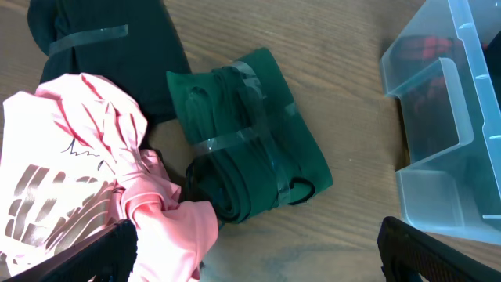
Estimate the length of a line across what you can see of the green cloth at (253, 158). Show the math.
Actual size: about 14.5 cm
Edges: (230, 67), (266, 210)
Size in the image = sqrt((266 - 230)^2 + (210 - 67)^2) = 147 px
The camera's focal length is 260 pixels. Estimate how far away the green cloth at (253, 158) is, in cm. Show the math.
Distance from the camera = focal length * actual size / size in the image = 260 * 14.5 / 147 = 25.6 cm
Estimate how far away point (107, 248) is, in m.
0.08
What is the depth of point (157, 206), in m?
0.21
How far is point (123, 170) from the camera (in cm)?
22.6
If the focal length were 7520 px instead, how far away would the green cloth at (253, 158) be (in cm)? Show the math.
Distance from the camera = focal length * actual size / size in the image = 7520 * 14.5 / 147 = 741.8 cm
